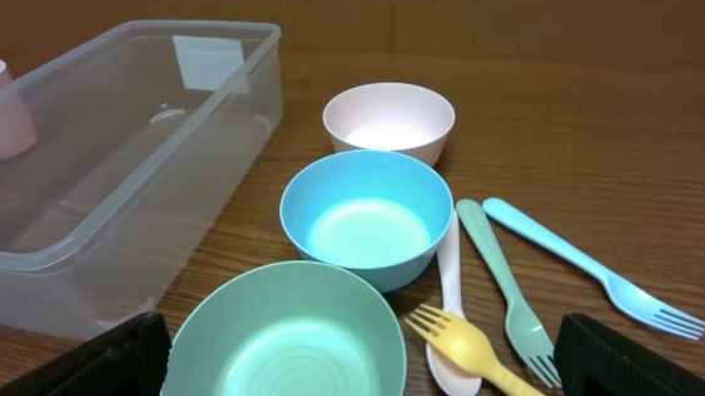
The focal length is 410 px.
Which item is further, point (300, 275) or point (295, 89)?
point (295, 89)

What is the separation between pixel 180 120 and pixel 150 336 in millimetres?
427

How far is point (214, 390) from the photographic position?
0.226 meters

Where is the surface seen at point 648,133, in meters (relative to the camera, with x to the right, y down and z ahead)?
(0.301, -0.065, 0.407)

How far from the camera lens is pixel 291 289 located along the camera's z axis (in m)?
0.246

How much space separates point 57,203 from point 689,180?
0.564 metres

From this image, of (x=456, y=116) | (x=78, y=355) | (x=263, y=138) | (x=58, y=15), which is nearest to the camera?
(x=78, y=355)

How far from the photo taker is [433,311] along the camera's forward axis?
0.253 meters

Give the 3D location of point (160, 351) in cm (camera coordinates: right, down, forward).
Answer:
(-4.4, 3.5, 9.4)

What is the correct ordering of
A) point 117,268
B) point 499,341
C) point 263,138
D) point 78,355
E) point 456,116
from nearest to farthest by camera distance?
1. point 78,355
2. point 117,268
3. point 499,341
4. point 263,138
5. point 456,116

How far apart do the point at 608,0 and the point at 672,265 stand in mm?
357

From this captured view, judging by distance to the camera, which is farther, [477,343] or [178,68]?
[178,68]

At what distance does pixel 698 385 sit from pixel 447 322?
189 mm

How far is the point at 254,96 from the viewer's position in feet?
1.165

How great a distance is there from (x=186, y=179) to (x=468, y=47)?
0.441 m

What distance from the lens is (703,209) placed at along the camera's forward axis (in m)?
0.325

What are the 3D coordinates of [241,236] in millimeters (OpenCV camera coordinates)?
(-89, 31, 328)

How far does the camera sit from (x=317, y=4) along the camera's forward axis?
0.567m

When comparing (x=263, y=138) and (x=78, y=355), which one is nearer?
(x=78, y=355)

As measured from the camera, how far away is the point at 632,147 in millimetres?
391

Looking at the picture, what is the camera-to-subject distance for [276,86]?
0.404 meters

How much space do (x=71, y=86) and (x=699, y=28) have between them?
68.8 centimetres

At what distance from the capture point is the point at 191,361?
0.708ft
